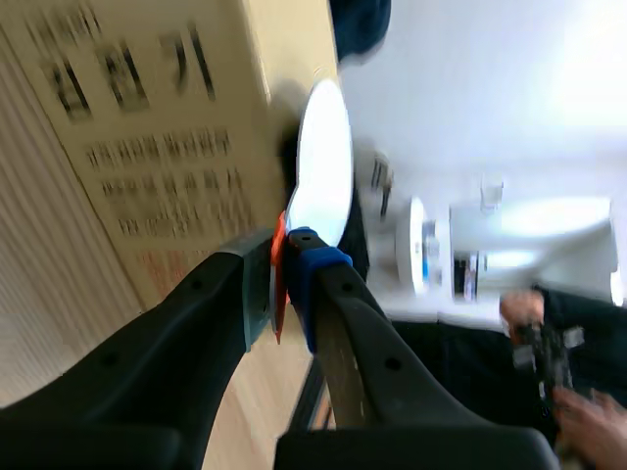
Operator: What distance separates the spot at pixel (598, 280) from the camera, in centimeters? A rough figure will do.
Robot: 212 centimeters
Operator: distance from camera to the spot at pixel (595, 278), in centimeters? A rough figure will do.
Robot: 213 centimeters
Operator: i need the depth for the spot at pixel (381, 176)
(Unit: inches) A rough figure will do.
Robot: 89 inches
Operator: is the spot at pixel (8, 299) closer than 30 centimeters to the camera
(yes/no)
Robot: yes
